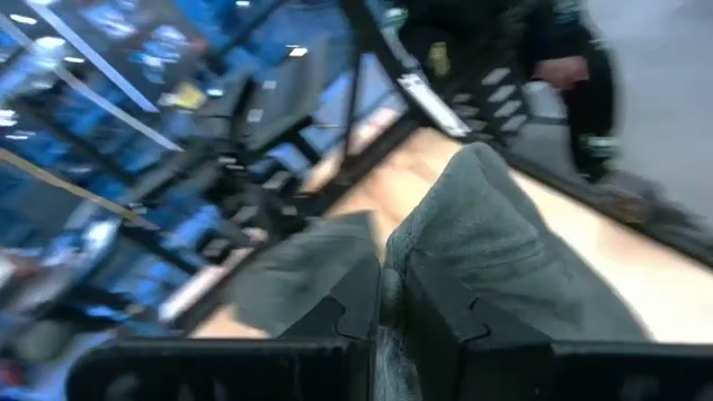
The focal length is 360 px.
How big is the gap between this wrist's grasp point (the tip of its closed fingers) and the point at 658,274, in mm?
397

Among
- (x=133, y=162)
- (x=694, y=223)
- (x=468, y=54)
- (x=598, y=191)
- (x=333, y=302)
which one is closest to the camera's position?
(x=333, y=302)

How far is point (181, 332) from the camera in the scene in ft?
2.529

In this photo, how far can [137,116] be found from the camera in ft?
3.370

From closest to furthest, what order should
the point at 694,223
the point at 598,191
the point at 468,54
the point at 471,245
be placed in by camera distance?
the point at 471,245 < the point at 694,223 < the point at 598,191 < the point at 468,54

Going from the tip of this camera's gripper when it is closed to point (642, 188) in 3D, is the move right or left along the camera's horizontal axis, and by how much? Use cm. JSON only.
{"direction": "right", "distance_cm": 28.1}

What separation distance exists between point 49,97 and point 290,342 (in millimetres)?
1419

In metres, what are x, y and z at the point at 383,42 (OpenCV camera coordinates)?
(0.043, -0.285, 0.635)

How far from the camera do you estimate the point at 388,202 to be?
26.47 inches

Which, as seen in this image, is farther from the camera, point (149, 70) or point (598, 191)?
point (149, 70)

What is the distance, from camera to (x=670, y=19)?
4.626 ft

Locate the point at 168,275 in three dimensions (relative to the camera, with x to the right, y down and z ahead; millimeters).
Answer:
(-1515, 565, 2844)

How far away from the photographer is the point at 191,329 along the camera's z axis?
2.501ft

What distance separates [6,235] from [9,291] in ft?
3.265

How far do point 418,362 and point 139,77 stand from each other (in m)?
1.203

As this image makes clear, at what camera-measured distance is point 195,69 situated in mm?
1281

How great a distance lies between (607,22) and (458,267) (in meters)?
2.019

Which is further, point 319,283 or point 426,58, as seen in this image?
point 426,58

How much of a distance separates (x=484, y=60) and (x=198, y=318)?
2.663 ft

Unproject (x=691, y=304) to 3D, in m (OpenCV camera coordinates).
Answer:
(0.314, 0.095, 0.338)

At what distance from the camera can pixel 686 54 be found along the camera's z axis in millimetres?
1269

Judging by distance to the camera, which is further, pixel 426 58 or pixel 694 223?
pixel 426 58

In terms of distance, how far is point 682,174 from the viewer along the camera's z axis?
3.400ft

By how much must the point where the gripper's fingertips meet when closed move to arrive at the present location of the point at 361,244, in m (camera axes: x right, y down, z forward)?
(-0.008, 0.029, 0.328)

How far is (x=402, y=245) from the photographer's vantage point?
4.05 inches

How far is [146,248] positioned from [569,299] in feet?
8.194

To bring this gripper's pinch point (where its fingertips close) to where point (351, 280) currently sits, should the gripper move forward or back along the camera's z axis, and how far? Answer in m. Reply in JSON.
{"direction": "back", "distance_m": 0.028}
